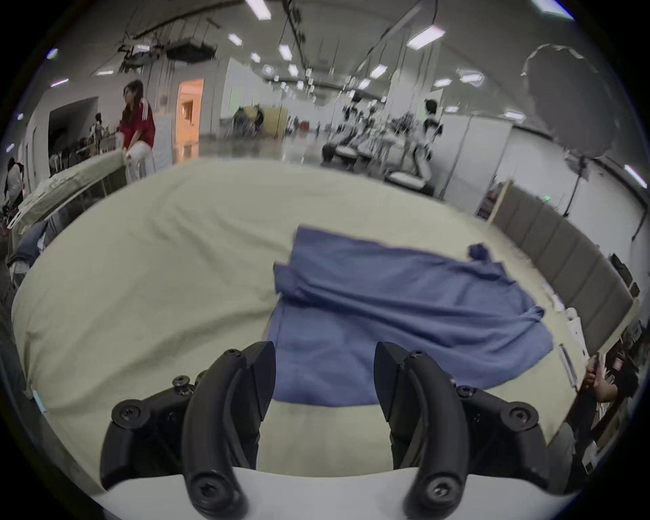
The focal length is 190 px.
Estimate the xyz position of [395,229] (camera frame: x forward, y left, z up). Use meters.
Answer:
(0.471, -0.181, 0.082)

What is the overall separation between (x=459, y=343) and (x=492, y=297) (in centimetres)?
21.6

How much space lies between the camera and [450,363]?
0.610 feet

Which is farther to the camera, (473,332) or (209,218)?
(209,218)

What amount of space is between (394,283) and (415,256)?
12.3 centimetres

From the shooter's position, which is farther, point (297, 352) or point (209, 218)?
point (209, 218)

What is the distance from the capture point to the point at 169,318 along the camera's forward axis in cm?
16.5

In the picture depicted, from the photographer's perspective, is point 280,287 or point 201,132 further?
point 201,132

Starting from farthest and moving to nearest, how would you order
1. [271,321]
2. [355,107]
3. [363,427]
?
[355,107]
[271,321]
[363,427]

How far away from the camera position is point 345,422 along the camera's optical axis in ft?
0.423

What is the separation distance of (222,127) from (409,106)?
6110 millimetres

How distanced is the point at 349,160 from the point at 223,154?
2.782 meters

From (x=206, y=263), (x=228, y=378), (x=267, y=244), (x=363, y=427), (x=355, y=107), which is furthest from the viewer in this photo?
(x=355, y=107)

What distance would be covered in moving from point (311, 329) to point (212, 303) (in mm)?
120

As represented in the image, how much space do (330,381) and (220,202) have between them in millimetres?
437

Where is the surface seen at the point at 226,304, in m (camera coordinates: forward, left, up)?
(0.203, 0.115, -0.051)

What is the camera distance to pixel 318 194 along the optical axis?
55.6 centimetres

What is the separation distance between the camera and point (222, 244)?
288mm

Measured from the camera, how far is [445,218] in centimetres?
69.7

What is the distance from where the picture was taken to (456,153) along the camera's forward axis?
8.507 feet

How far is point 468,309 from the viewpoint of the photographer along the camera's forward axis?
0.257 m

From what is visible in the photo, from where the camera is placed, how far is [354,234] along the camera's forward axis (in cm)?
39.6

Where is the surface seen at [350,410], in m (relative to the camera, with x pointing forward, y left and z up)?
(0.139, -0.023, -0.135)
